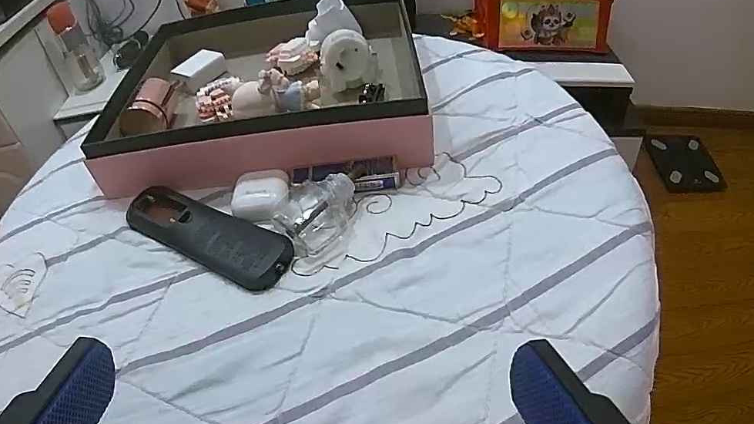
The black scale at (684, 163) lies, in relation to the dark blue flat box at (345, 174), on the right side of it in the image.
Camera depth of the black remote-shaped case at (210, 237) relative to the black scale at (684, 163): closer.
Which way the white earbud case at (258, 193) moves to reach the red toy crate at (545, 20), left or right in the image: right.
Toward the white earbud case at (258, 193), the red toy crate at (545, 20) must move in the image in this vertical direction: down.
The side of the image the black remote-shaped case at (210, 237) must move toward to reach the red toy crate at (545, 20) is the right.
the depth move for the red toy crate at (545, 20) to reach the white earbud case at (258, 193), relative to the camera, is closer
